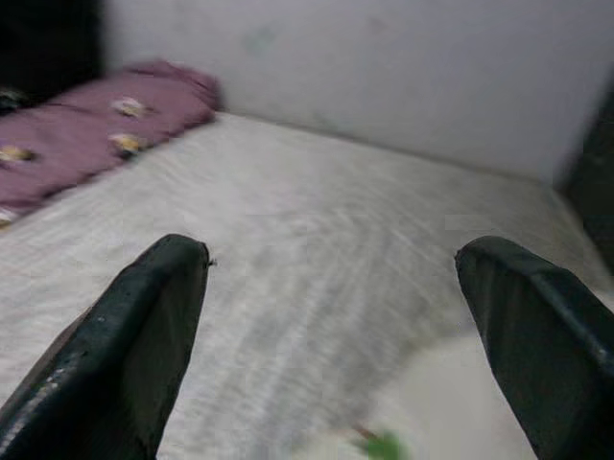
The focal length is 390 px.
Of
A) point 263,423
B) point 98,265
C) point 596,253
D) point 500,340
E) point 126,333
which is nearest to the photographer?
point 126,333

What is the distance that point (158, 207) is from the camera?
0.886 m

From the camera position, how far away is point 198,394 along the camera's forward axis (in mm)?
514

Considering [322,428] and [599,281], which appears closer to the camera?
[322,428]

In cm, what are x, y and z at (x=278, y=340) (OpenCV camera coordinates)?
(-4.2, 17.7, 60.7)

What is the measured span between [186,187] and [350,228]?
42.0 centimetres

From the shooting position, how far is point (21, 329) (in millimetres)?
571

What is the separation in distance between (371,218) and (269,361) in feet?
1.615

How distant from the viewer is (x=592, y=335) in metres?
0.061

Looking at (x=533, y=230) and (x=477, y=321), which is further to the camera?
(x=533, y=230)

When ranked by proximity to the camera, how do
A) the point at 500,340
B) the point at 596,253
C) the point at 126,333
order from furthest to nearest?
the point at 596,253 → the point at 500,340 → the point at 126,333

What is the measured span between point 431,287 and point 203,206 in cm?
53.1

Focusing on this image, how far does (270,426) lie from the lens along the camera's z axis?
0.489 metres

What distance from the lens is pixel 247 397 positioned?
0.519 m

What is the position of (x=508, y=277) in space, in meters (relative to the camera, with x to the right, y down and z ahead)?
(0.042, 0.010, 0.081)

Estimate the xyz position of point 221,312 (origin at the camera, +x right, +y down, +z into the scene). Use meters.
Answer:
(-0.139, 0.141, 0.641)

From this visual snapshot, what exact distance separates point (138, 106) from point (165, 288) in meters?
1.431

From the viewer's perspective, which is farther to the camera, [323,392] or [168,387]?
[323,392]

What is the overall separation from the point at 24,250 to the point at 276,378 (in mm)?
532

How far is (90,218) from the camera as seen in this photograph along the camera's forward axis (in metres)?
0.824

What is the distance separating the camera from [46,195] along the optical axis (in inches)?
33.99

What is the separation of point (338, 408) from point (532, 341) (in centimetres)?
50.1

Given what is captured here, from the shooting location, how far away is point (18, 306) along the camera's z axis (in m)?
0.607
